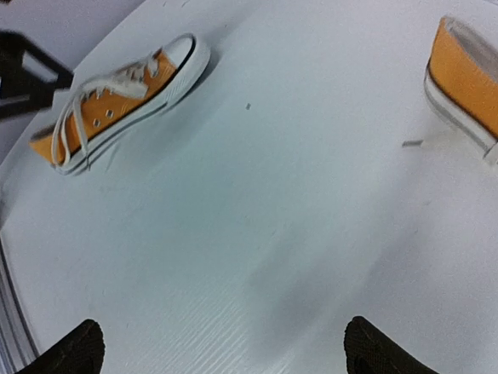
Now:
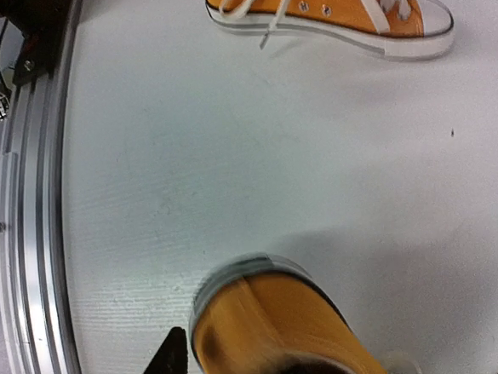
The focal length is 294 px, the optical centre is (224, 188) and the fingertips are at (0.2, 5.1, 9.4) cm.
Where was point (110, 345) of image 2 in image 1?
out of view
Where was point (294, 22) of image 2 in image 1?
[100, 139]
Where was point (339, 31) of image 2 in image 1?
[129, 119]
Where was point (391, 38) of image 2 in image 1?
[160, 93]
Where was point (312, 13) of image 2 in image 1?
[104, 123]
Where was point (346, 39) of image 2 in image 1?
[140, 118]
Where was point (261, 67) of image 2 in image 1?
[103, 180]
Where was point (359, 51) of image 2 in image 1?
[155, 117]
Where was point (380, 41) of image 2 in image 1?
[156, 100]
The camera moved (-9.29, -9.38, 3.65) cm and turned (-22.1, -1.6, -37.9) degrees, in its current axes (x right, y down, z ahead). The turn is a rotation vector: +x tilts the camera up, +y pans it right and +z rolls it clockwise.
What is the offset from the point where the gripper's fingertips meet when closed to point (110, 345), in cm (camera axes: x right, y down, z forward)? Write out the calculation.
Match in image 1: out of view, so can't triangulate
Estimated depth ~ 21.6 cm
Right of the camera ~ -9.9 cm
Down from the camera ~ 13.5 cm
From the fingertips = (right, down, depth) - fingertips = (-9.9, 13.5, 21.6) - (0.2, 5.1, 9.4) = (-10.1, 8.4, 12.2) cm
Between the fingers? no
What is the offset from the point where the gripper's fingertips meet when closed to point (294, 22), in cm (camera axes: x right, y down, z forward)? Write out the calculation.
Match in image 1: (100, 139)
Lens distortion: too large to triangulate
Estimated depth ~ 23.2 cm
Right of the camera ~ 6.4 cm
Down from the camera ~ -15.1 cm
From the fingertips = (right, down, depth) - fingertips = (6.4, -15.1, 23.2) - (0.2, 5.1, 9.4) = (6.2, -20.2, 13.8) cm
Between the fingers? no
